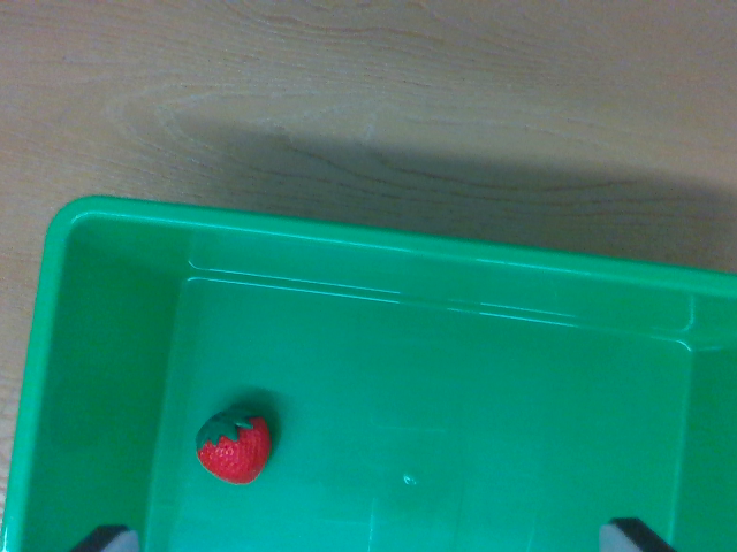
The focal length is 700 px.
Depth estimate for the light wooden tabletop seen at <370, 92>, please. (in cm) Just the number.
48.3

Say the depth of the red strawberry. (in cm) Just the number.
43.2

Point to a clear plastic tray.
Not visible.

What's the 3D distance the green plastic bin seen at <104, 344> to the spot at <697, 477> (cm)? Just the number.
36.8

